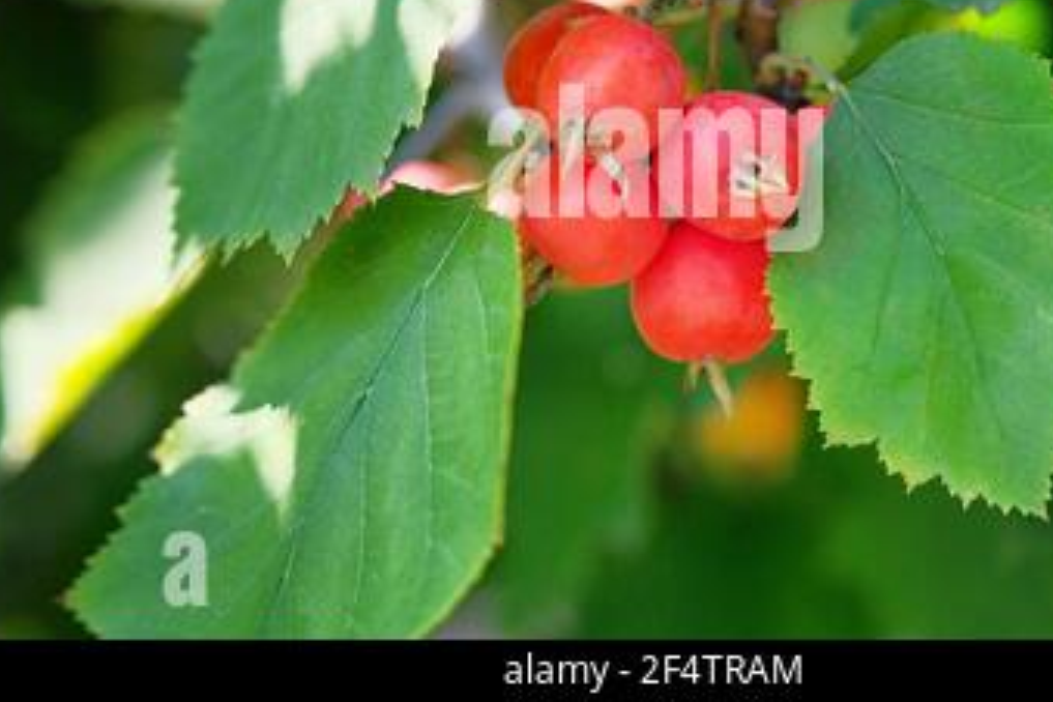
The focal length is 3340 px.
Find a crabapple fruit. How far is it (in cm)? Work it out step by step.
Pixel: (610, 85)
Edges: (551, 125), (672, 48)
Size in the image = √((672 − 551)² + (125 − 48)²) = 143 px
Actual size ≈ 1.5 cm
Distance = focal length × actual size ÷ size in the image = 3340 × 1.5 ÷ 143 = 35.0 cm
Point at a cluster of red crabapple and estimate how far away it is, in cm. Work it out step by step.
Pixel: (653, 181)
Edges: (545, 10), (759, 352)
Size in the image = √((759 − 545)² + (352 − 10)²) = 403 px
Actual size ≈ 4.1 cm
Distance = focal length × actual size ÷ size in the image = 3340 × 4.1 ÷ 403 = 34.0 cm
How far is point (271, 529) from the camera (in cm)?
34.7
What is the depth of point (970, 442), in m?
0.334
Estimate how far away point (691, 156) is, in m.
0.338
